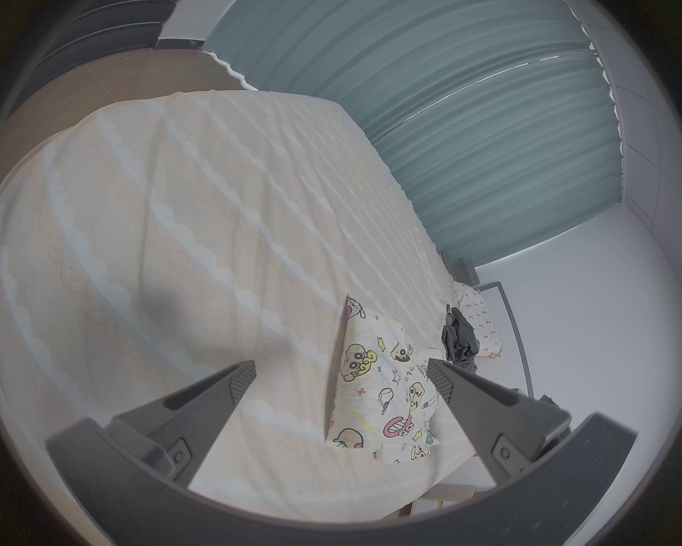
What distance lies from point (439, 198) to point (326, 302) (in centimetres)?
156.7

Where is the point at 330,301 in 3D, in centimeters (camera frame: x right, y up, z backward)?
(-1.3, -3.9, -25.2)

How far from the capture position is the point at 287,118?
0.339 m

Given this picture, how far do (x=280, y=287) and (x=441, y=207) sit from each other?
1.659 meters

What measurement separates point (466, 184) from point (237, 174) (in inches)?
65.14

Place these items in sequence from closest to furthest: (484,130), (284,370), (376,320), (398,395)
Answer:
(284,370)
(398,395)
(376,320)
(484,130)

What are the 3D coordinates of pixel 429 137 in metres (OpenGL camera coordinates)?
(0.638, 0.974, -1.050)

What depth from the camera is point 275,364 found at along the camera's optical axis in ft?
0.524

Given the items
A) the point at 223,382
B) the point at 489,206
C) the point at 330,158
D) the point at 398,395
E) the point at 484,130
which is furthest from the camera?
the point at 489,206

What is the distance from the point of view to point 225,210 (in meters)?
0.173

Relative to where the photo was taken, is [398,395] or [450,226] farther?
[450,226]

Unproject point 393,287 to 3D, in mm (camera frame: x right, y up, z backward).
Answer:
(129, -33, -437)

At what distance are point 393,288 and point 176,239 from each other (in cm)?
41.3

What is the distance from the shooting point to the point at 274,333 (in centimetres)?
17.3

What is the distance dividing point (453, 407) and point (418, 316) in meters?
0.488

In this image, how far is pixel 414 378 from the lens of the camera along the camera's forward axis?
0.901ft

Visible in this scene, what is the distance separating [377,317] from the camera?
0.264 m

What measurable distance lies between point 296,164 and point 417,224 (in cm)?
95.9

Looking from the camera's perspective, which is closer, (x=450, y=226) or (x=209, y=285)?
(x=209, y=285)

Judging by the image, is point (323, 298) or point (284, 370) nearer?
point (284, 370)

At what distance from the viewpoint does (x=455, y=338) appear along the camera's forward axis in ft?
2.382

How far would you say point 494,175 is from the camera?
1.088m

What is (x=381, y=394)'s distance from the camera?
18.2 centimetres
